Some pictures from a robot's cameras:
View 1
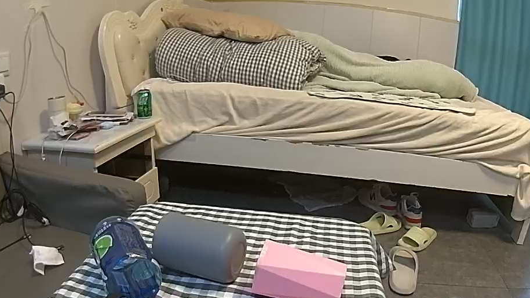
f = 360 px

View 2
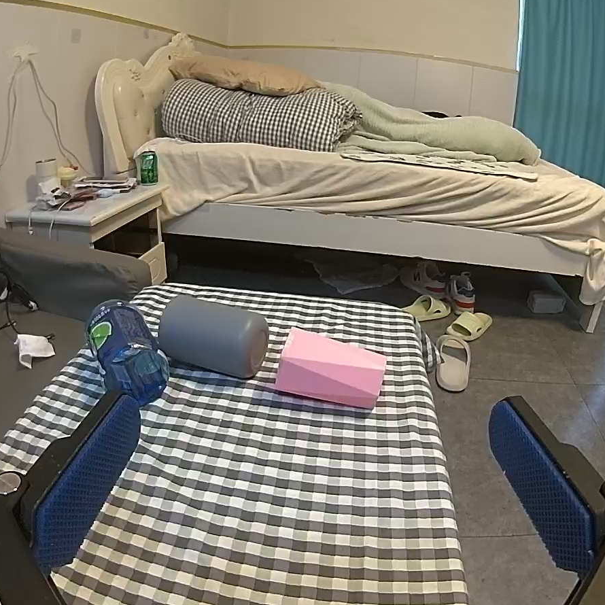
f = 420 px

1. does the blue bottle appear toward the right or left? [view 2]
left
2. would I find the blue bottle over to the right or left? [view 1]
left
